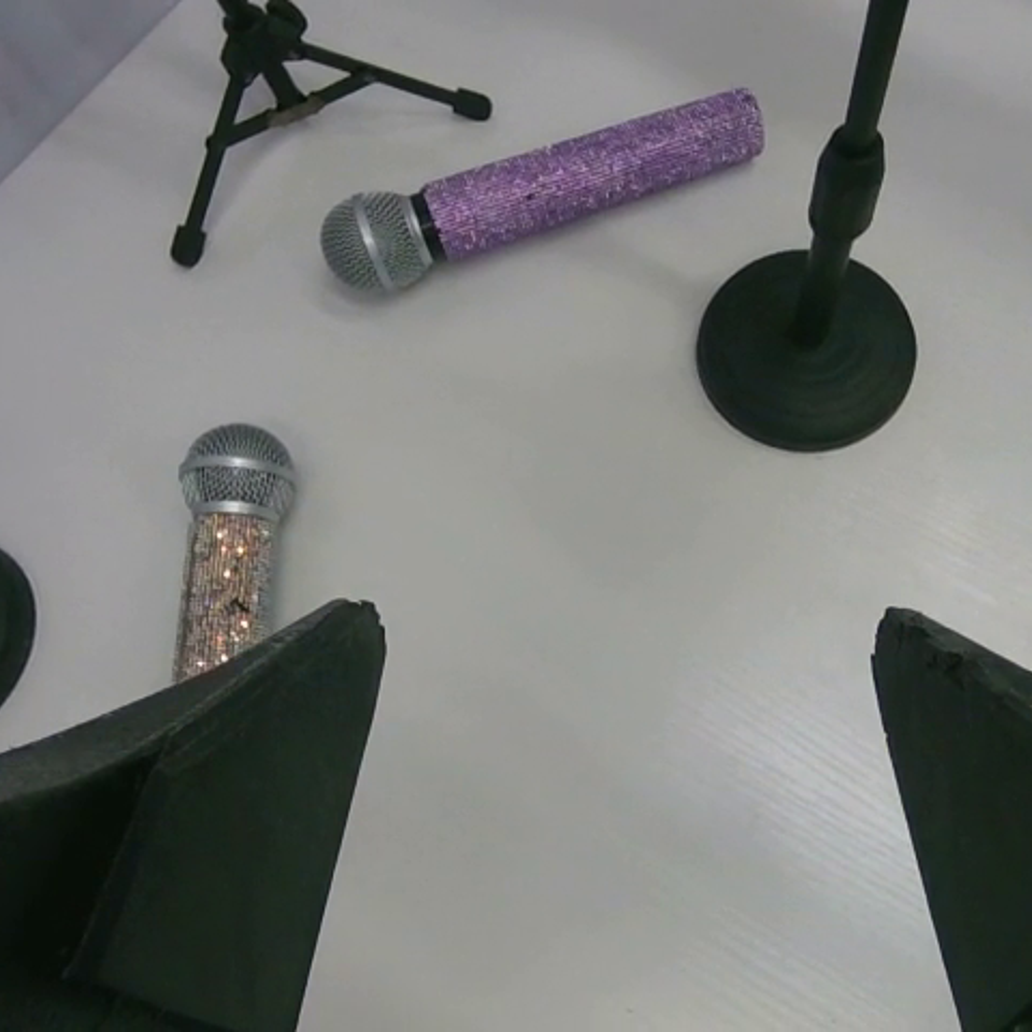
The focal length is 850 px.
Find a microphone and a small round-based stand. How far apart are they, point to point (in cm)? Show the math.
Microphone: pixel (381, 237), depth: about 41.6 cm
Small round-based stand: pixel (807, 338), depth: about 40.6 cm
Difference across the image: about 21.5 cm
Depth difference = 41.6 - 40.6 = 1.0 cm
Straight-line distance = sqrt(difference across the image^2 + depth difference^2) = sqrt(21.5^2 + 1.0^2) = 21.5 cm
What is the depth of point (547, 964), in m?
0.35
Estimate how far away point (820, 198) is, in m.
0.31
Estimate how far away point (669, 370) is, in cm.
43.2
